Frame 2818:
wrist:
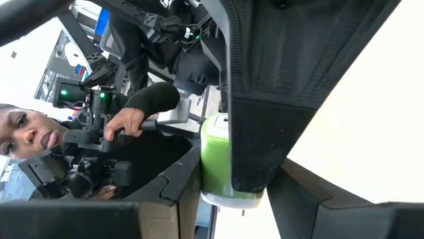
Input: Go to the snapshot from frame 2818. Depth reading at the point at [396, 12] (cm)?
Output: 25.8 centimetres
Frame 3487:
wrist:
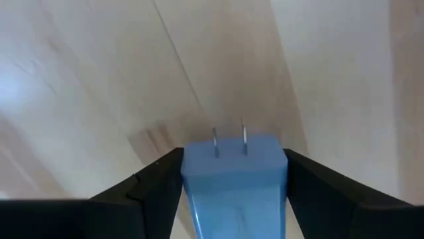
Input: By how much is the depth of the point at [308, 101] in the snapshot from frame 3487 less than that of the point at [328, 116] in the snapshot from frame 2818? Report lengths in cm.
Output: 18.7 centimetres
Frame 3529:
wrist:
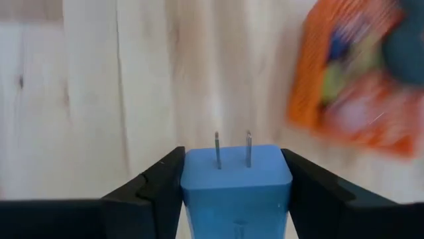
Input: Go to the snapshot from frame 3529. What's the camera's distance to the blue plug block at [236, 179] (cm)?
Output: 8.4 centimetres
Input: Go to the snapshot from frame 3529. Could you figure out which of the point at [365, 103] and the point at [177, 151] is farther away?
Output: the point at [365, 103]
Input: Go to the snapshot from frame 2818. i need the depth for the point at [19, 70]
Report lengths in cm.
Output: 273.7 centimetres
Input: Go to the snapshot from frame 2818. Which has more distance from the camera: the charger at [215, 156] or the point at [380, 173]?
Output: the point at [380, 173]
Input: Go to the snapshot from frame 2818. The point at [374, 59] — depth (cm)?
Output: 26.2 centimetres
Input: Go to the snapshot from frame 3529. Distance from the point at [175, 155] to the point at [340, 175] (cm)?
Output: 21.3 centimetres
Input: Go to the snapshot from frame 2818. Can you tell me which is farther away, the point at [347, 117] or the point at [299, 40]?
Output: the point at [347, 117]
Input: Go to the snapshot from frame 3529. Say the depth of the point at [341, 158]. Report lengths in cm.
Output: 23.5 centimetres
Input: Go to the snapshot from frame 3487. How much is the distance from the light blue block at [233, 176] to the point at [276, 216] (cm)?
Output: 2.8 centimetres
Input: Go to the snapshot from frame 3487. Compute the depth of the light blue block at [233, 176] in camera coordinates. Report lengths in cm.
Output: 8.3 centimetres
